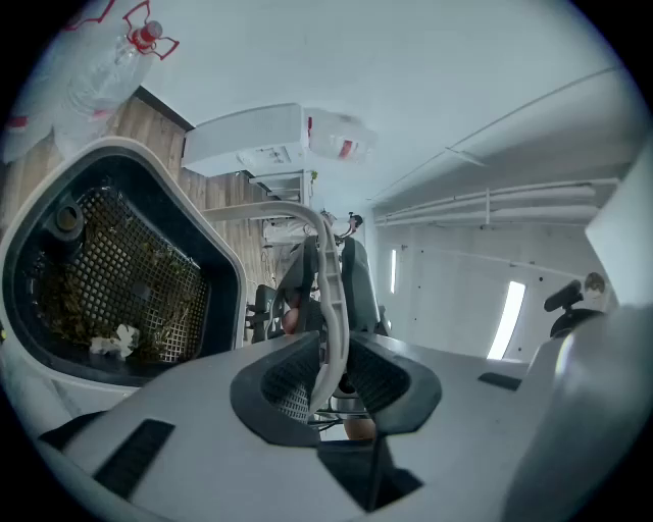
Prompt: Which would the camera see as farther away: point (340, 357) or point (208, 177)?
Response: point (208, 177)

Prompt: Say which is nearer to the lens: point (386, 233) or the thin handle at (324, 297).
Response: thin handle at (324, 297)

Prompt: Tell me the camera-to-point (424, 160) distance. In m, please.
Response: 1.36

